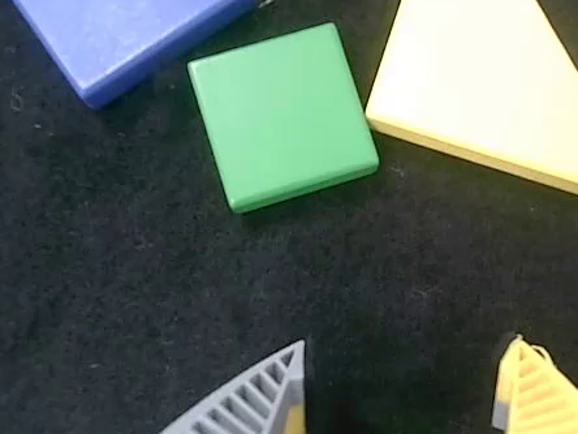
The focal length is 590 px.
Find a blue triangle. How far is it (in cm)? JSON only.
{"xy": [110, 20], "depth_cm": 13.6}
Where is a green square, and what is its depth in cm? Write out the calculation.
Position in the image: (289, 136)
Opposite edges: (261, 43), (306, 191)
Size in pixels = √((306 − 261)² + (191 − 43)²) = 155 px
Physical size ≈ 3.5 cm
Depth = focal length × physical size / size in pixels = 590 × 3.5 / 155 = 13.3 cm
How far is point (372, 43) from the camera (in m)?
0.145
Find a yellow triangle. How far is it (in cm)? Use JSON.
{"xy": [479, 84], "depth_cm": 13.9}
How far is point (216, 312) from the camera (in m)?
0.136
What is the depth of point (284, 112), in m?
0.131
